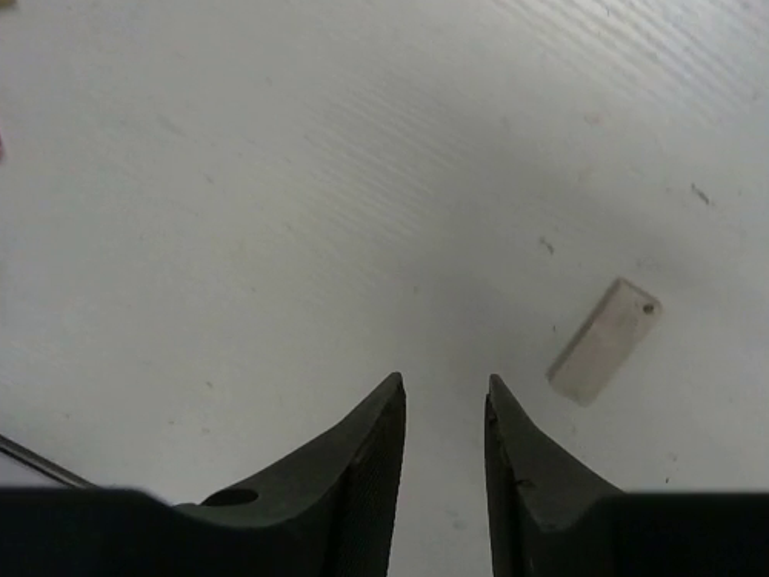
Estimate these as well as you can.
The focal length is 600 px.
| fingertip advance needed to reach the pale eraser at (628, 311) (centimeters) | 7 |
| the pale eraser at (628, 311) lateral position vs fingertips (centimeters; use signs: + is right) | +7 |
